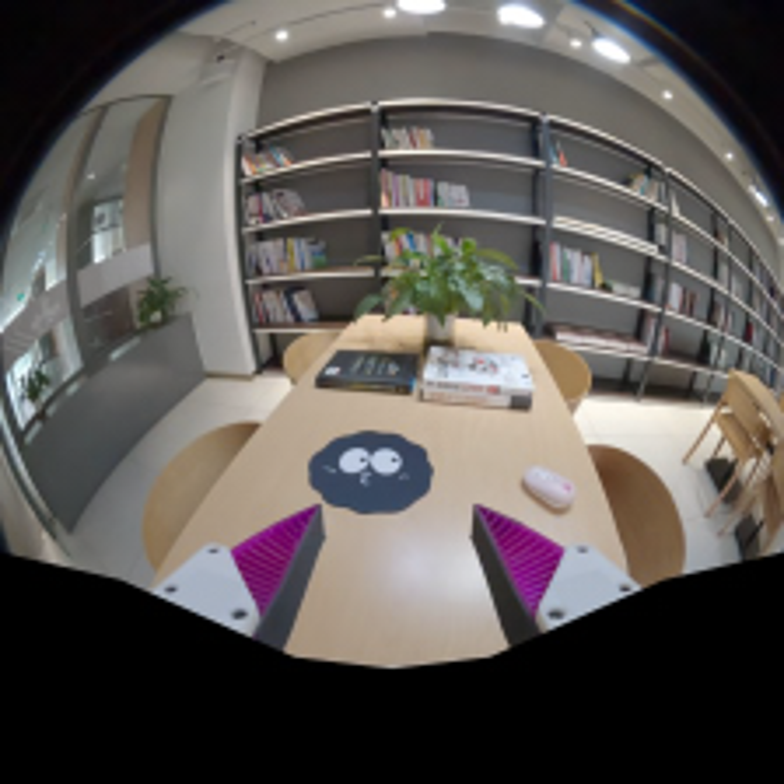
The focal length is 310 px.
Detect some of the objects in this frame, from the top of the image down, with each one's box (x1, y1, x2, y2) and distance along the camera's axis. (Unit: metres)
- white book: [448, 186, 469, 210], 1.758 m
- green potted plant: [354, 228, 542, 343], 0.717 m
- green potted plant: [136, 276, 186, 329], 1.918 m
- wooden chair: [284, 332, 340, 385], 1.145 m
- wooden chair: [536, 340, 592, 413], 1.000 m
- white book: [424, 346, 536, 396], 0.736 m
- black book: [315, 350, 420, 396], 0.794 m
- wooden chair: [144, 424, 262, 570], 0.537 m
- black cartoon mouse pad: [308, 430, 434, 514], 0.512 m

